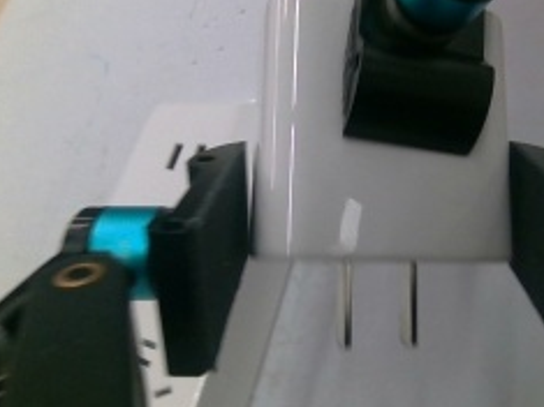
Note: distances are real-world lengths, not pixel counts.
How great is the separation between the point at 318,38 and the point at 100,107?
0.838 ft

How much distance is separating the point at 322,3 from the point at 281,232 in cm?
5.0

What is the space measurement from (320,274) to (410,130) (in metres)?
0.114

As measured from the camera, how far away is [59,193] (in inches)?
12.21

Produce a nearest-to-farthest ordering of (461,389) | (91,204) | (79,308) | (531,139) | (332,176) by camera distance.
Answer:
(79,308)
(332,176)
(461,389)
(531,139)
(91,204)

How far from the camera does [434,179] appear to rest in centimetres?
9.3

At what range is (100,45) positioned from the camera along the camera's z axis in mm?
363

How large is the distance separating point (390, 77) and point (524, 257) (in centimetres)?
4.2

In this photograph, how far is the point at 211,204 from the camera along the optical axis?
0.265ft

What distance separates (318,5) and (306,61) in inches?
0.56

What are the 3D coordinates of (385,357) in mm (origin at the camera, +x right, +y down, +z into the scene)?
(39, 53, 173)

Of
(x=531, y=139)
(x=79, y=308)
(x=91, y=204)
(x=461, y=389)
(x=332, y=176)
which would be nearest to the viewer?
(x=79, y=308)

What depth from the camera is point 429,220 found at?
0.092 m

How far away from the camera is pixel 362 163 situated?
95mm

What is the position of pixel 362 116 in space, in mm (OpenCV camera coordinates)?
(17, -16, 93)

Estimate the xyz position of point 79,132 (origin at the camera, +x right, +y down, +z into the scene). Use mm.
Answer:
(-119, -45, 327)

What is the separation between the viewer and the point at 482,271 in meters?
0.168

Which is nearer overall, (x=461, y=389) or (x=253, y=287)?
(x=461, y=389)

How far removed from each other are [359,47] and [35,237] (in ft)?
0.864

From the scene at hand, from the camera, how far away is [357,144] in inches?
3.78

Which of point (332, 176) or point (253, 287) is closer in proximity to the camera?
point (332, 176)

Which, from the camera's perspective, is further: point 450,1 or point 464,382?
point 464,382

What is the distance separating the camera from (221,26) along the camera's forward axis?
303 mm
